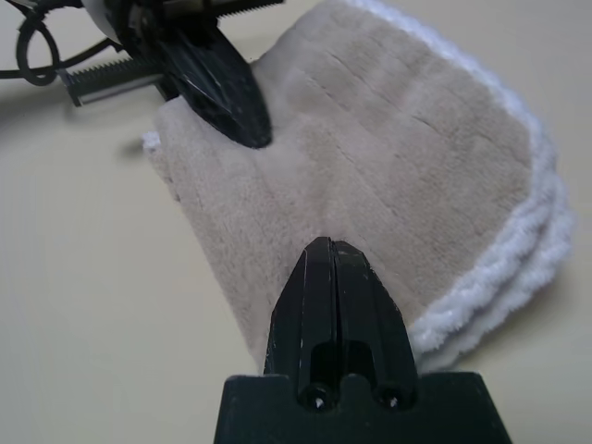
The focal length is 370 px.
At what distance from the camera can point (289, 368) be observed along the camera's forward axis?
7.6 centimetres

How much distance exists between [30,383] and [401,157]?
168 mm

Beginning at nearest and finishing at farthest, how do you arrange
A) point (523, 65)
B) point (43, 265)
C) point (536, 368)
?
point (536, 368) → point (43, 265) → point (523, 65)

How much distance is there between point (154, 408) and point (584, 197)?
19.8 cm

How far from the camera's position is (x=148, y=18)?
0.18 m

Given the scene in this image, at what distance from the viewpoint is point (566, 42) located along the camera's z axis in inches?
10.15

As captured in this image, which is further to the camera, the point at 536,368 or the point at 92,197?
the point at 92,197

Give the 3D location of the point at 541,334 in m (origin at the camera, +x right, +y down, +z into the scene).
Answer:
(0.086, 0.038, 0.123)

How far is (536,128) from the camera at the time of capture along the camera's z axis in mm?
129

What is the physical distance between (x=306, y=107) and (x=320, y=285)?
4.28 inches

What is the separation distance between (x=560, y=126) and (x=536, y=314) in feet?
0.42

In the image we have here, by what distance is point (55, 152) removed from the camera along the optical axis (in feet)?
0.74

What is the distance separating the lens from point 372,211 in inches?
5.77

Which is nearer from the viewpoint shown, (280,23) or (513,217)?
(513,217)

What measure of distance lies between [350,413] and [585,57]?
300 mm

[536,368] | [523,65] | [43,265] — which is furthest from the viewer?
[523,65]

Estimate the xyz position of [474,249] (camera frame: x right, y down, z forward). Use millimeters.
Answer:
(64, 9, 125)

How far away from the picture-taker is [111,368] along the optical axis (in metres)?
0.13

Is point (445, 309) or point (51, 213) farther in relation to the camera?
point (51, 213)

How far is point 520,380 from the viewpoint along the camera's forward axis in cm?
11.5

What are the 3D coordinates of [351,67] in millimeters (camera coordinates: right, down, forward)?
(28, -72, 168)

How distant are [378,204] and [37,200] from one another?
0.18 m

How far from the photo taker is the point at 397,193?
0.15 metres
